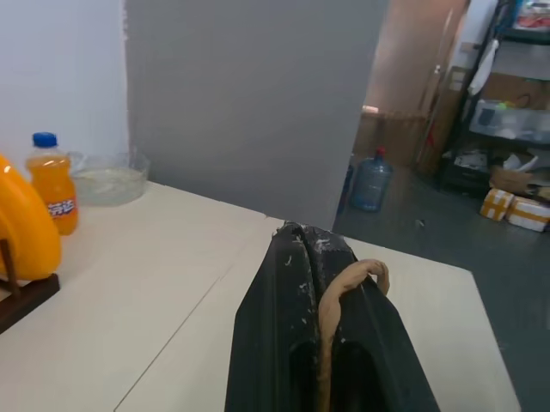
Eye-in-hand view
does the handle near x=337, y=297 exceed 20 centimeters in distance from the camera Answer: No.
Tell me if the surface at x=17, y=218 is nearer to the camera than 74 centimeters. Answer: Yes.
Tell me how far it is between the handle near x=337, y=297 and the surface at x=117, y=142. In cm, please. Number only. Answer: 85.8
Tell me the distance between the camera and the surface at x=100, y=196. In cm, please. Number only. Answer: 62.9
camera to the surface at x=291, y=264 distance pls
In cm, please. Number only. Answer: 7.2
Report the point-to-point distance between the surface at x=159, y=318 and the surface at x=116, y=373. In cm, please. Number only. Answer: 8.3
